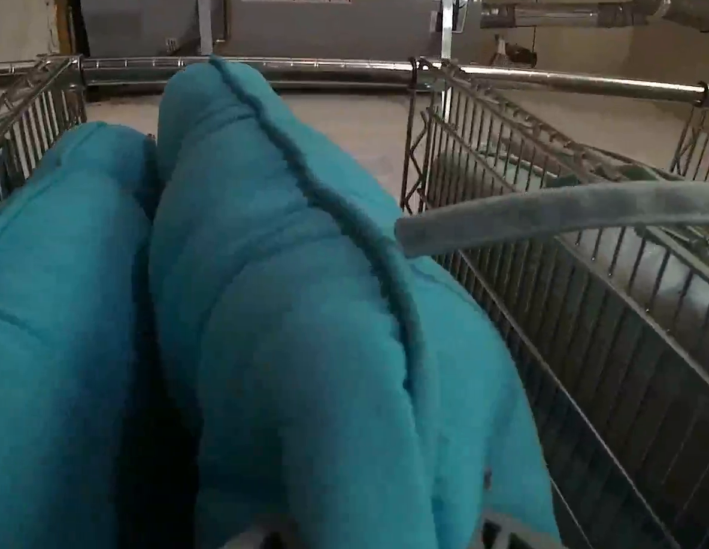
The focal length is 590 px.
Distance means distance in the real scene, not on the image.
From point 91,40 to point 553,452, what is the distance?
205.2cm

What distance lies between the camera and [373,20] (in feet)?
7.017

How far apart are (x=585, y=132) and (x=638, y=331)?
218.1 centimetres

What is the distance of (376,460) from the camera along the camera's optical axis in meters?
0.091

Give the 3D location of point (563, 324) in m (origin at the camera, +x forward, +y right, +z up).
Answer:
(0.400, 0.147, -0.032)

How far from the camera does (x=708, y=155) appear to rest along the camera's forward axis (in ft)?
2.430

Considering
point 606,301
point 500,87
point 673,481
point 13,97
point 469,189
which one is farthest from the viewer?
point 500,87

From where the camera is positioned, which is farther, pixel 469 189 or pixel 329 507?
pixel 469 189

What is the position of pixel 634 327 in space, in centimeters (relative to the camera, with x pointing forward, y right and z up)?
(32.2, 16.2, -2.7)

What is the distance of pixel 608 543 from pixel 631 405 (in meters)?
0.100

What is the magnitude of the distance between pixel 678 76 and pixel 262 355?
123.50 inches

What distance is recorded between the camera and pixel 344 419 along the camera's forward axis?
3.76 inches

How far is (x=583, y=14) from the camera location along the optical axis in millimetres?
2360

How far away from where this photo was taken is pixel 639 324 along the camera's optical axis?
317 mm

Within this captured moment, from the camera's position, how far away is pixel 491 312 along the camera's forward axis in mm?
515

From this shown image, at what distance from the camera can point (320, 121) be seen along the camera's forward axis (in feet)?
6.991

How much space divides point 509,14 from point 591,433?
242.5 centimetres

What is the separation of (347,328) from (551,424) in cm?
35.7

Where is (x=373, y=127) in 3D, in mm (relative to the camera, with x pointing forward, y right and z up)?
(2105, 62, 530)

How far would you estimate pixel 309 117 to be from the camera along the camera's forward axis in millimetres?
2166

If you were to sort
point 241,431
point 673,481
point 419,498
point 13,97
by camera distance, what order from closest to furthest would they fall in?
point 419,498 → point 241,431 → point 673,481 → point 13,97

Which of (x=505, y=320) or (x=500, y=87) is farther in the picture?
(x=500, y=87)
